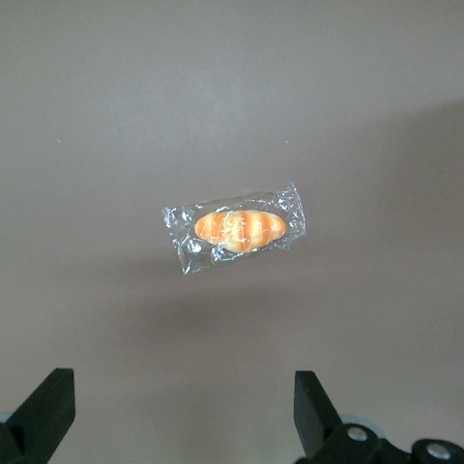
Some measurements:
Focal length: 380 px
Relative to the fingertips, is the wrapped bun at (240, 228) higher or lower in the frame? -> higher
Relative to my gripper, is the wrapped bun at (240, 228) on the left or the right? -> right
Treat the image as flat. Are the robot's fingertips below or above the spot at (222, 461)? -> above
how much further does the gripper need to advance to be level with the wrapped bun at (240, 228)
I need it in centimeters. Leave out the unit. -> 37.0
